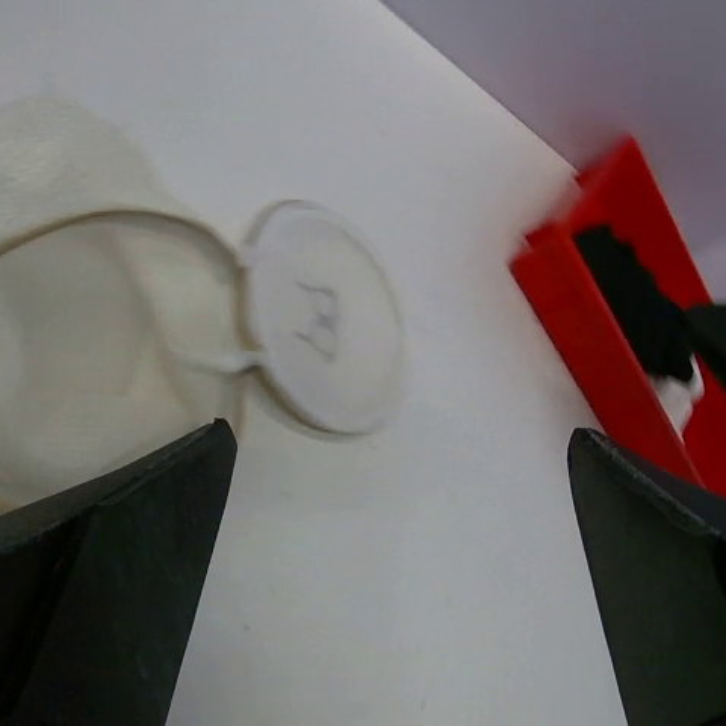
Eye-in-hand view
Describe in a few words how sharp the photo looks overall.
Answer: rather soft and blurry
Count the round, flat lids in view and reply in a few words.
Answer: one lid
Tell me the sideways distance I'd have to cover to line up with the spot at (47, 348). [centimetres]
Answer: 17 centimetres to the left.
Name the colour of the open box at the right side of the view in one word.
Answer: red
Report the depth value at the spot at (47, 348). [centimetres]
Answer: Around 28 centimetres.
